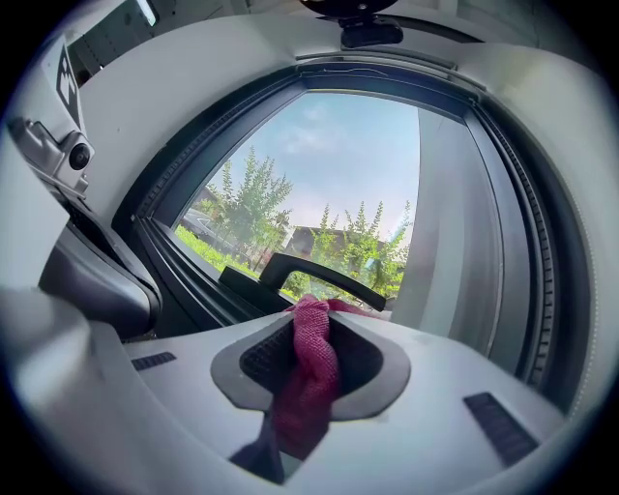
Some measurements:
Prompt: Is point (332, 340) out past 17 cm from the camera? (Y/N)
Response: N

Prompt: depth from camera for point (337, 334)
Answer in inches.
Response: Maybe 3.2 in.

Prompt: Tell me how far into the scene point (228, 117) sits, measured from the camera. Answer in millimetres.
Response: Somewhere near 273 mm.

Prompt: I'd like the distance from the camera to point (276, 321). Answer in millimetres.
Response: I'd say 85 mm.

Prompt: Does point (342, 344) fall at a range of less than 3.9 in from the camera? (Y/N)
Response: Y

